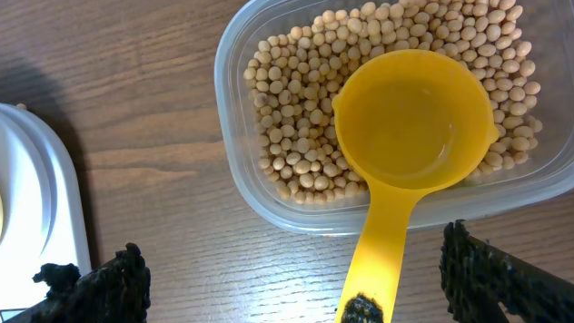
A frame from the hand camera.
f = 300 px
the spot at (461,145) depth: 134 mm
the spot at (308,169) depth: 153 mm
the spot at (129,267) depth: 89 mm
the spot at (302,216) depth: 140 mm
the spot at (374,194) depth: 125 mm
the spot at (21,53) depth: 244 mm
